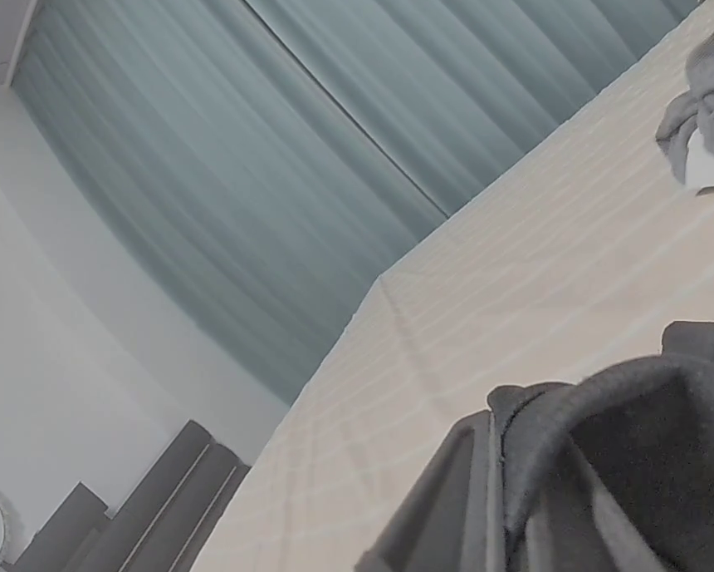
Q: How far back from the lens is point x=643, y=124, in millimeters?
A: 592 millimeters
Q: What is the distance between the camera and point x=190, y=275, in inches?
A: 98.6 inches
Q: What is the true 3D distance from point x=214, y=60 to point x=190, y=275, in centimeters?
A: 119.5 centimeters
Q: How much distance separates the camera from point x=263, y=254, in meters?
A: 2.215 meters
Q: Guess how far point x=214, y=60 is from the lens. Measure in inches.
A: 70.2 inches
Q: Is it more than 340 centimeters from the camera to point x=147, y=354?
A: no
